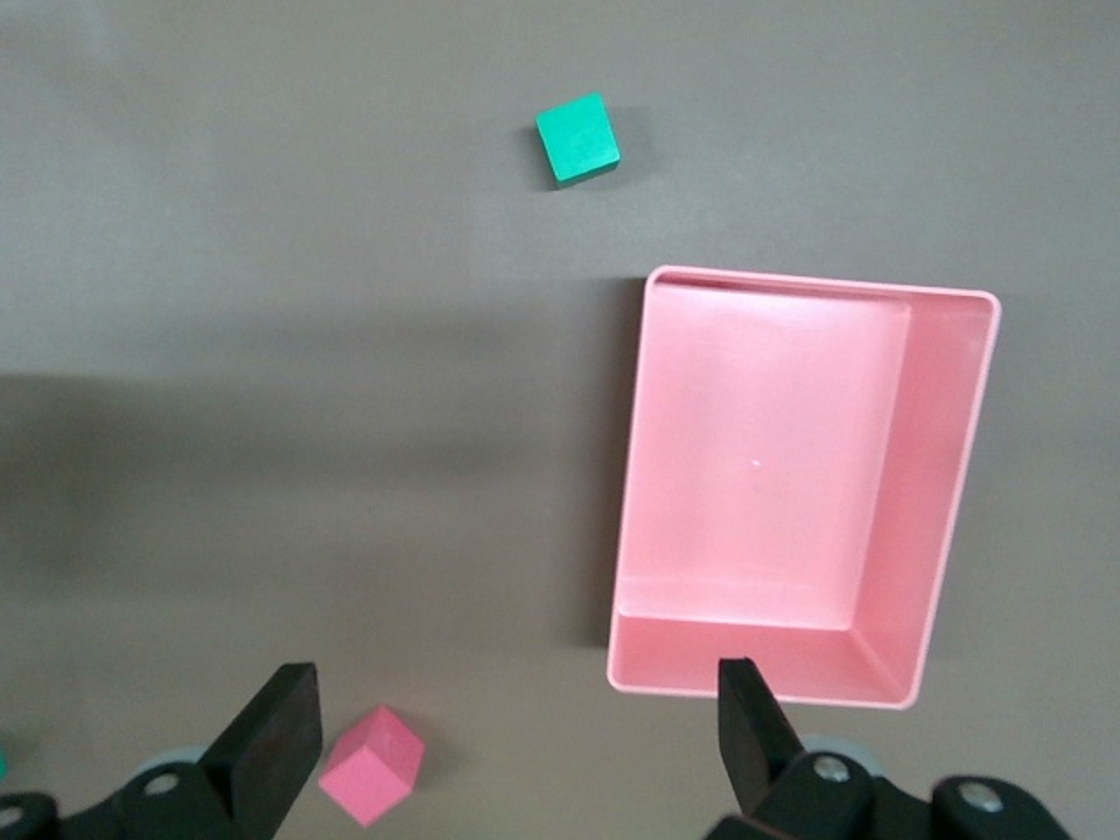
The width across the green cube at [578, 135] works out to 4.8 cm.
From the lens, the green cube at [578, 135] is about 47.6 cm away.
